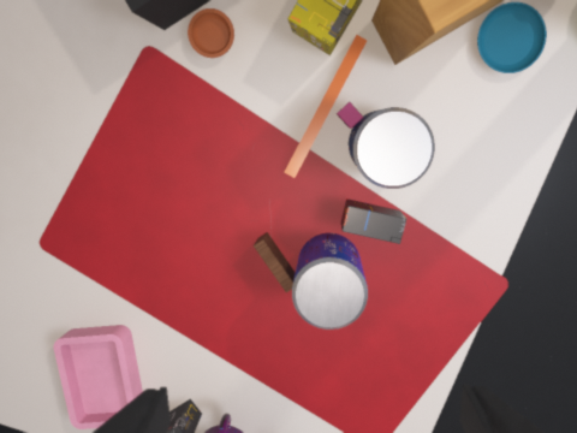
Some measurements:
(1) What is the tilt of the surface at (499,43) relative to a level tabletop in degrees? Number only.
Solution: 0
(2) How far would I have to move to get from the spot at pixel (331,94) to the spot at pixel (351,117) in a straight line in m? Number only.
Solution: 0.06
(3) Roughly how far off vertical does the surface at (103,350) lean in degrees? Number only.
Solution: 90
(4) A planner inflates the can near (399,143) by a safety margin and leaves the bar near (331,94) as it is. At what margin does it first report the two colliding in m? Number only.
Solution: 0.03
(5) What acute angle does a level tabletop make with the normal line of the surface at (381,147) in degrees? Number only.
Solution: 90
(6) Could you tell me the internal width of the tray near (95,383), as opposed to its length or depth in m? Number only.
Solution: 0.07
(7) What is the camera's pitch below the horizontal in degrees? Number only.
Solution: 78
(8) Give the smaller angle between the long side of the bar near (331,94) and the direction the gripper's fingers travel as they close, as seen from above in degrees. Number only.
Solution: 61
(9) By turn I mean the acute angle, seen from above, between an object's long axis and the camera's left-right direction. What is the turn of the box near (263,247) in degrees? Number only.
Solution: 56
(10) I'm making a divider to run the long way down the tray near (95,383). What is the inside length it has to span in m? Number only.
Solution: 0.11
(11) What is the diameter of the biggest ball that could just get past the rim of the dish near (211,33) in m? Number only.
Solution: 0.04
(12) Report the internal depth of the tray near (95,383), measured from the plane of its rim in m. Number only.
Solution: 0.02
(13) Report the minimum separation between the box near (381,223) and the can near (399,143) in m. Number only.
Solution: 0.03
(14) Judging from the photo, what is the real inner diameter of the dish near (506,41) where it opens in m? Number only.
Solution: 0.07
